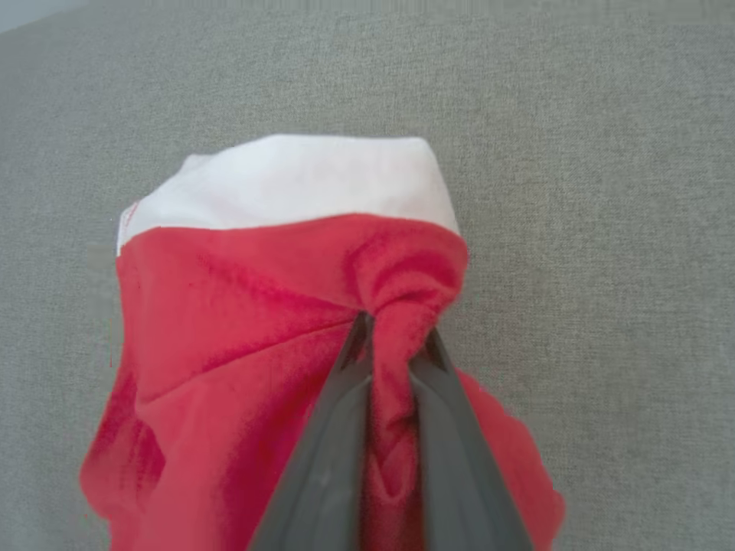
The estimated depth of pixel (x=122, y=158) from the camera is twenty-four centimetres.
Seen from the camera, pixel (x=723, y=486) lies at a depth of twelve centimetres.
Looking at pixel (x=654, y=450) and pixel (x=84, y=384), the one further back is pixel (x=84, y=384).
